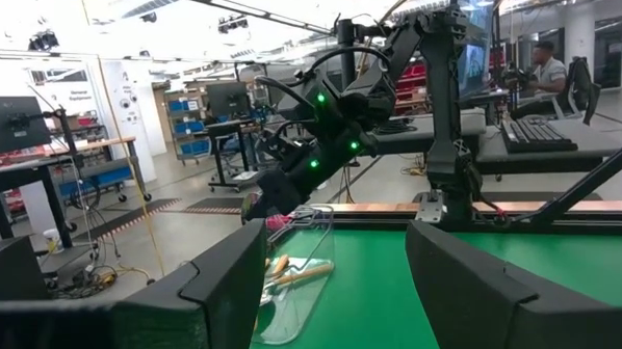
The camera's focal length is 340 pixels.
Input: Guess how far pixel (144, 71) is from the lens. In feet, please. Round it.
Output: About 17 feet.
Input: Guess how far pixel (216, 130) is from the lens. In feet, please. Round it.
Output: About 15 feet.
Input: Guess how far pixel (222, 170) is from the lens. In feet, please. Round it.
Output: About 15 feet.
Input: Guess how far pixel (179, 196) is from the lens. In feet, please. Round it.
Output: About 16 feet.
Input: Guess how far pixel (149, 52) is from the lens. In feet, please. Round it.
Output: About 17 feet.
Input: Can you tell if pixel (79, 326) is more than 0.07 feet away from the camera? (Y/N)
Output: Y.
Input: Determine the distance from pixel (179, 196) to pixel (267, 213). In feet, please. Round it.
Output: About 15 feet.
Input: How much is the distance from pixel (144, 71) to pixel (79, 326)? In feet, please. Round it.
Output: About 20 feet.
